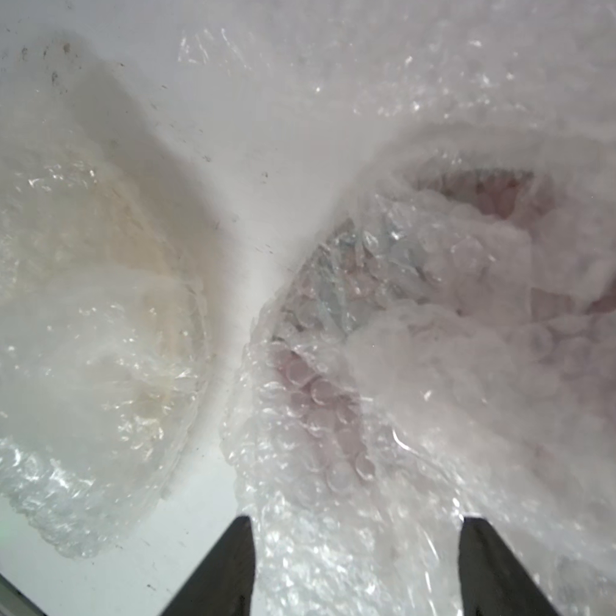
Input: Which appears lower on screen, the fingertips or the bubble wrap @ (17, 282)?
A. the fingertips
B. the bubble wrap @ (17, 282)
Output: A
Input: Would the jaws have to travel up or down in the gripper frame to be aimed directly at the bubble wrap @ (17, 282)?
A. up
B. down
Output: A
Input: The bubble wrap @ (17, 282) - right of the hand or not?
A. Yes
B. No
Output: B
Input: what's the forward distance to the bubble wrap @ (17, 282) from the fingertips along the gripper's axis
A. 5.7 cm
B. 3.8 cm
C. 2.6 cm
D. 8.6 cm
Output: D
